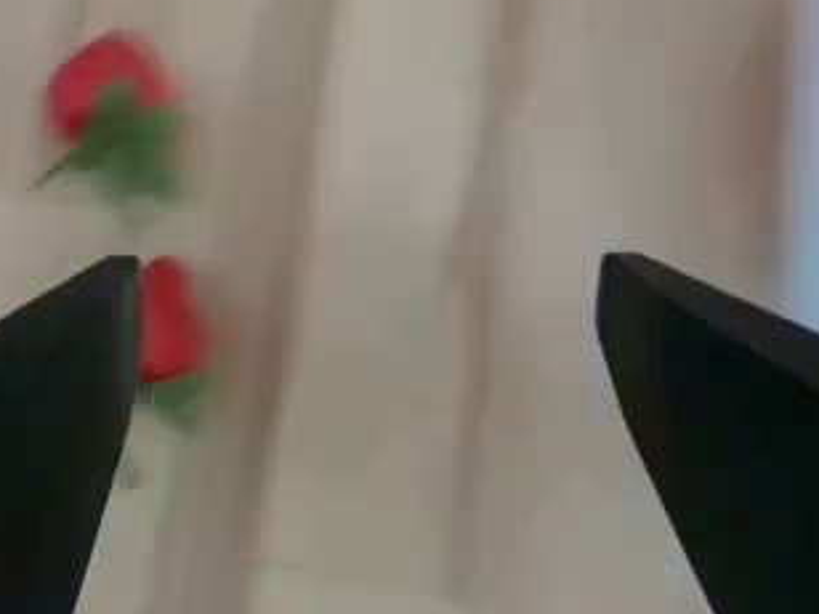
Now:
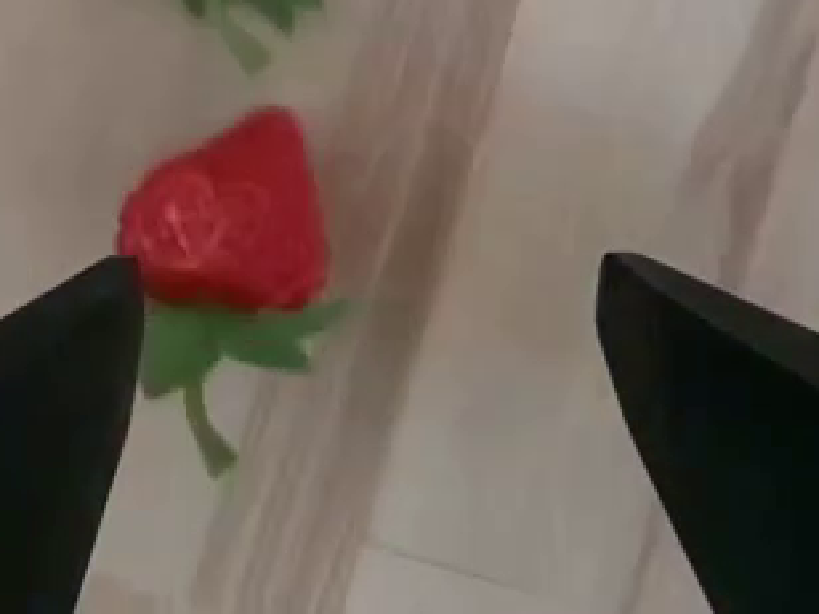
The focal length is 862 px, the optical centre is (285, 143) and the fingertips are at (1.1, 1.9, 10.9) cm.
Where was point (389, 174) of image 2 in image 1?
[246, 292]
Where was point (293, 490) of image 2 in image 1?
[205, 523]
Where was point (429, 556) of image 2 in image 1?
[310, 572]
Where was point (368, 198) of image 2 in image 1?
[233, 310]
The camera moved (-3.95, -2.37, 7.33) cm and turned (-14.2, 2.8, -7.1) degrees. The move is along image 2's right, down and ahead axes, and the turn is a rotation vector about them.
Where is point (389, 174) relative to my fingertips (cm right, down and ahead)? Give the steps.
Match in image 1: (246, 292)
Lens distortion: small
Corrected for the turn = (246, 292) rotated by (14.2, -2.8, 7.1) degrees = (199, 69)
Shift in x = 199 - 389 = -190 px
Pixels from centre = 199 - 285 = -86 px
Depth = (focal length × move right - pixels from centre × move ahead) / shift = (862 × (-3.95) - (-86) × 7.33) / (-190) = (-3404.9 - (-630.38)) / (-190) = -2774.52 / (-190) = 14.6 cm
Right of the camera = (x - centre x) × depth / focal length = (389 - 285) × 14.6 / 862 = 1.8 cm
Down from the camera = (y - centre y) × depth / focal length = (174 - 143) × 14.6 / 862 = 0.5 cm
Offset = (right, down, depth) - fingertips = (1.8, 0.5, 14.6) - (1.1, 1.9, 10.9) = (0.7, -1.4, 3.7) cm
Is that point where the fingertips would close? no
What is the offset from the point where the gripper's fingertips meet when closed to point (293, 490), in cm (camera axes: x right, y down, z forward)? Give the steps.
Match in image 1: (205, 523)
Lens distortion: small
Corrected for the turn = (205, 523) rotated by (14.2, -2.8, 7.1) degrees = (139, 277)
Shift in y = 277 - 490 = -213 px
Pixels from centre = 277 - 143 = 134 px
Depth = (focal length × move down - pixels from centre × move ahead) / shift = (862 × (-2.37) - 134 × 7.33) / (-213) = (-2042.94 - 982.22) / (-213) = -3025.16 / (-213) = 14.2 cm
Right of the camera = (x - centre x) × depth / focal length = (293 - 285) × 14.2 / 862 = 0.1 cm
Down from the camera = (y - centre y) × depth / focal length = (490 - 143) × 14.2 / 862 = 5.7 cm
Offset = (right, down, depth) - fingertips = (0.1, 5.7, 14.2) - (1.1, 1.9, 10.9) = (-1.0, 3.8, 3.3) cm
Is that point where the fingertips would close? no
